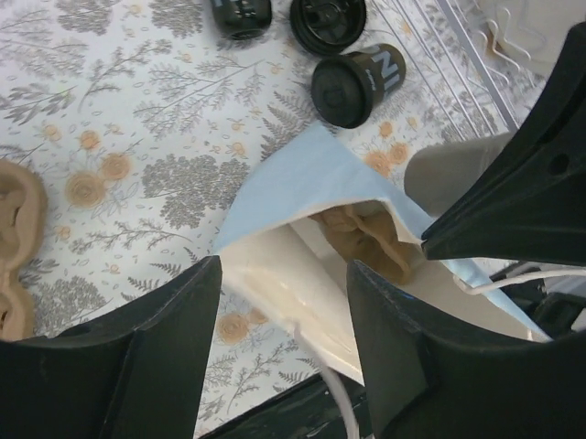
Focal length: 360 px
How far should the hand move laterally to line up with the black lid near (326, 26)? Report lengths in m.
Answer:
Taken left-right from the claw, the black lid near (326, 26) is located 0.05m to the right.
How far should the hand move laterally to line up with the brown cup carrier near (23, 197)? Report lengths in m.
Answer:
Taken left-right from the claw, the brown cup carrier near (23, 197) is located 0.26m to the left.
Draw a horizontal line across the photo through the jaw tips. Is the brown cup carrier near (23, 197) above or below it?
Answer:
In the photo, the brown cup carrier near (23, 197) is above the jaw tips.
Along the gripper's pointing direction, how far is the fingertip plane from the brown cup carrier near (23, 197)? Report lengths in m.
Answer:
Ignoring sideways offset, the brown cup carrier near (23, 197) is ahead of the fingertips along the approach axis by 0.16m.
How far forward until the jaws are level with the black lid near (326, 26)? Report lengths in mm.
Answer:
The remaining forward travel before the fingers are even with the black lid near (326, 26) is 378mm.
